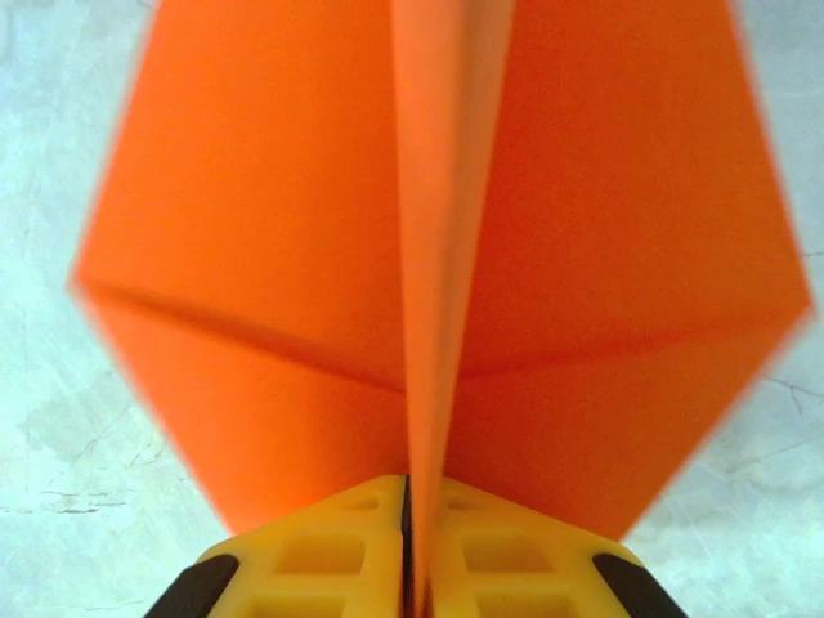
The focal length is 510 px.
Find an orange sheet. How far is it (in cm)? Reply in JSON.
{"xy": [482, 232], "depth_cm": 7.7}
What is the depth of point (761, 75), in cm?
7.2
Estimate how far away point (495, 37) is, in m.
0.069
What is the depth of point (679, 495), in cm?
9.1
